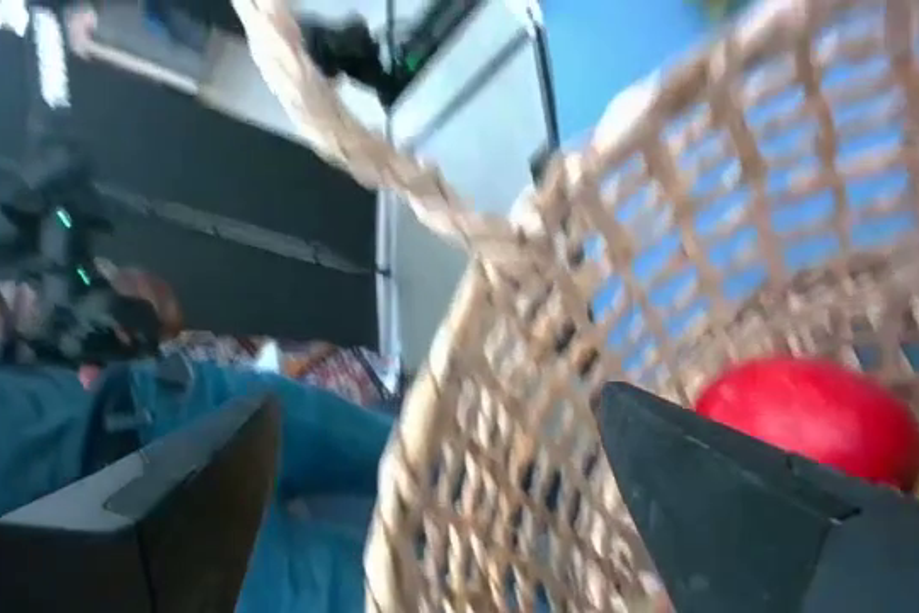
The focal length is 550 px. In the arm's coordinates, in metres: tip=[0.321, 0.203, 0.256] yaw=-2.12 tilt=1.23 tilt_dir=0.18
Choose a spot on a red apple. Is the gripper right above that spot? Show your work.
Red apple: at (800, 418)
Where the gripper would land: (907, 471)
Gap right in the picture ≈ -0.019 m
Gap up in the picture ≈ 0.021 m
Picture right, in the arm's axes = (cos(yaw), sin(yaw)) = (cos(-2.12), sin(-2.12)) = (-0.522, -0.853)
Picture up, in the arm's axes = (-sin(yaw), cos(yaw)) = (0.853, -0.522)
Move = gap right × picture right + gap up × picture up = -0.019 × (-0.522, -0.853) + 0.021 × (0.853, -0.522) = (0.028, 0.005) m
New position = tip + move = (0.321, 0.203) + (0.028, 0.005) = (0.349, 0.208) m
Distance to move = √(0.028² + 0.005²) = 0.028 m
Lined up (within 0.02 m)? 0.028 ≥ 0.02, so no
